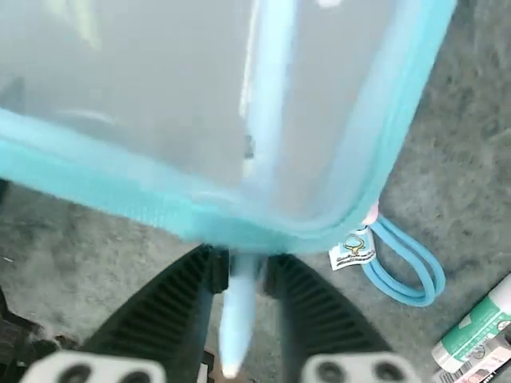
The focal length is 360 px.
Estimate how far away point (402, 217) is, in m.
0.218
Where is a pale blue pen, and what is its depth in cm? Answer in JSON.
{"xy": [274, 16], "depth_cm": 16.8}
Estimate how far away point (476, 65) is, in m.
0.182
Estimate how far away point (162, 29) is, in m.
0.166
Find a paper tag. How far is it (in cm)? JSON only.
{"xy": [357, 250], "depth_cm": 22.7}
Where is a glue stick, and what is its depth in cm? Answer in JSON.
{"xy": [489, 318], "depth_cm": 23.6}
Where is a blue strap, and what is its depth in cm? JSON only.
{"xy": [409, 249], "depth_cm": 22.7}
